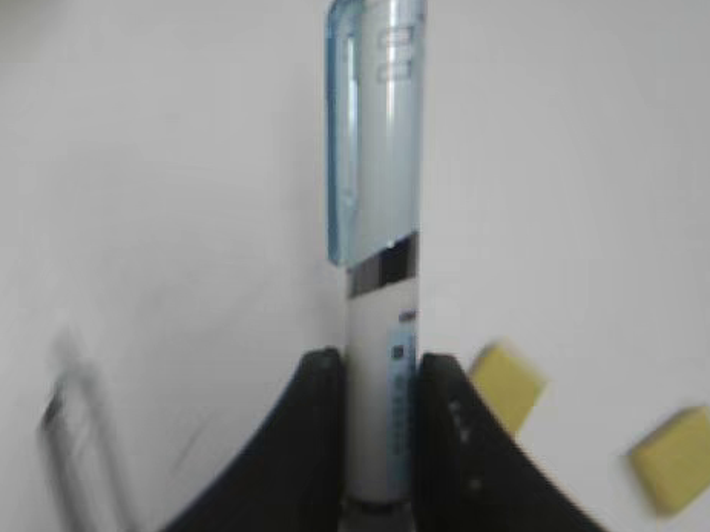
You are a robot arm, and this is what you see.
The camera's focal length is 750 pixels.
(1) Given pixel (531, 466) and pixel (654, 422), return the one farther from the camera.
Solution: Pixel (654, 422).
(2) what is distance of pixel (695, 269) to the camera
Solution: 26.9 centimeters.
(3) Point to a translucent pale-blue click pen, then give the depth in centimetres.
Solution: (385, 250), 11.8 centimeters
